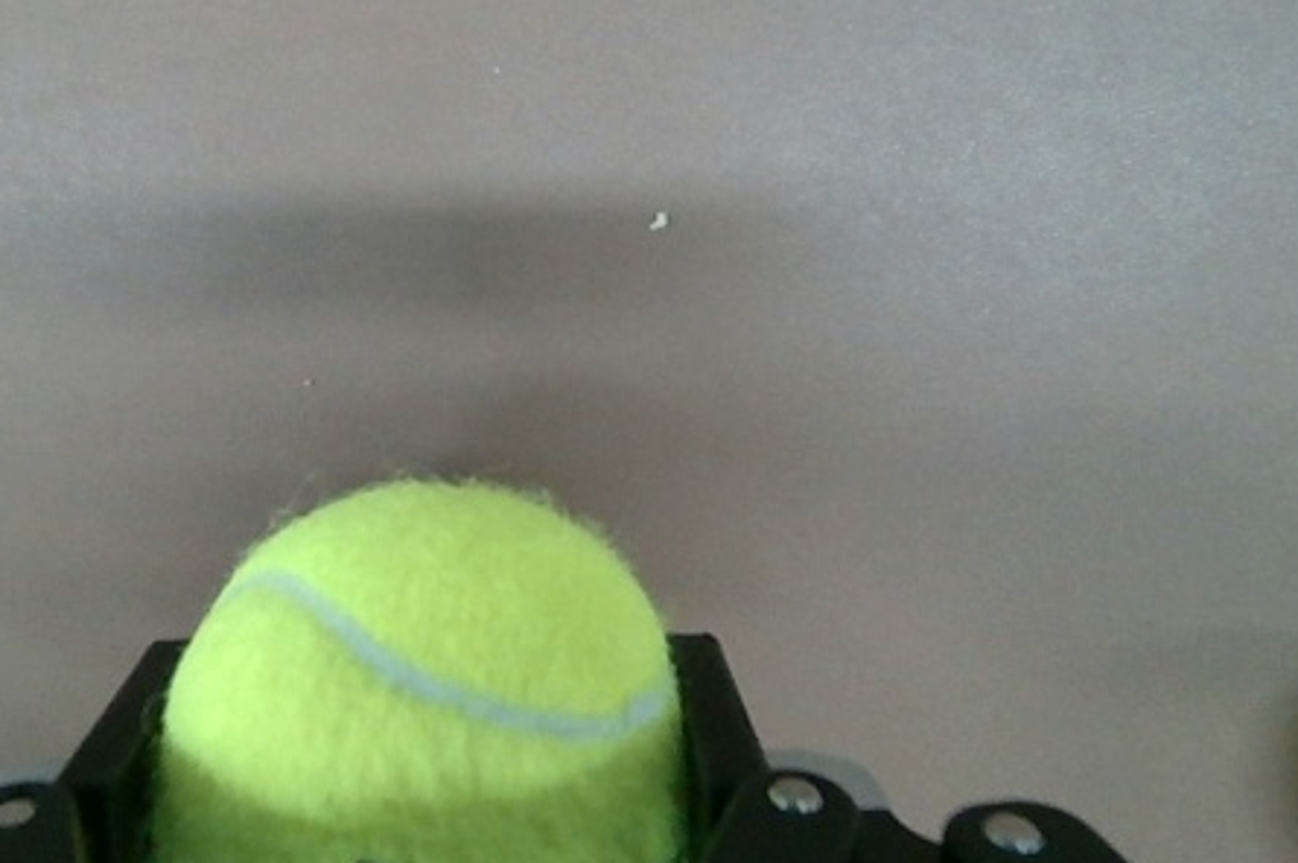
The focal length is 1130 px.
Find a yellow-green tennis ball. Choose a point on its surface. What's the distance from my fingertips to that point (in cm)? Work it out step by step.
Where the fingertips would meet: at (434, 686), depth ~ 16.4 cm
Yellow-green tennis ball: at (421, 744), depth ~ 11.2 cm
Forward = object depth - fingertip depth = 11.2 - 16.4 = -5.2 cm
Right of the fingertips ~ 0.2 cm
Down from the fingertips ~ -1.3 cm
Straight-line distance = sqrt(forward**2 + right**2 + down**2) = sqrt((-5.2)**2 + 0.2**2 + (-1.3)**2) = 5.4 cm
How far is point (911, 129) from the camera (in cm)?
27.8
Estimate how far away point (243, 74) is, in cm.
31.5
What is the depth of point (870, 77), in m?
0.28
